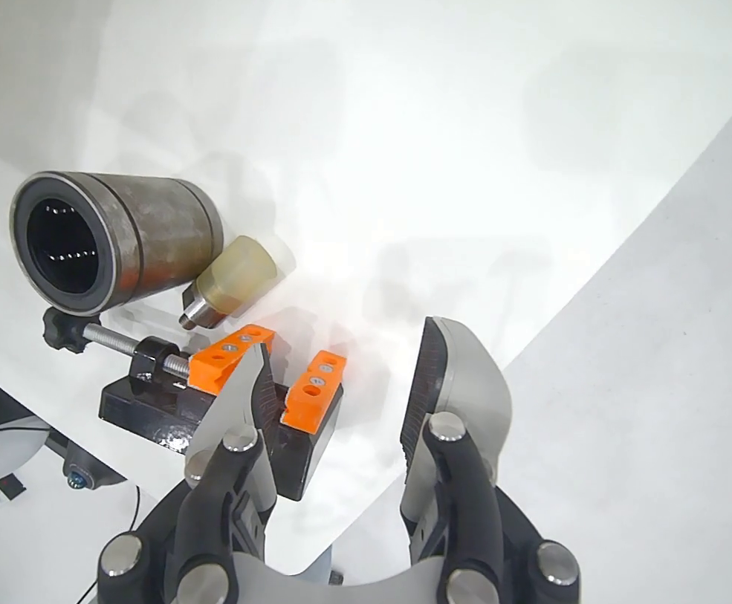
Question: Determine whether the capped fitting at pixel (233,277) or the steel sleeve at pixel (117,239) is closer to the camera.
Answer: the steel sleeve

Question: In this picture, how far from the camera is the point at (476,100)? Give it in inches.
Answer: around 5.7 in

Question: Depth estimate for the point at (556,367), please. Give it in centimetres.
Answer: around 75.7 cm

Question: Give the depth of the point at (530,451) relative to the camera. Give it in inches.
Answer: around 31.5 in

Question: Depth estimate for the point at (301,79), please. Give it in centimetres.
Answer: around 15.4 cm

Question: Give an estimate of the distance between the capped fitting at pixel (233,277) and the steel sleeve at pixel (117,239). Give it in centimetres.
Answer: around 5.4 cm

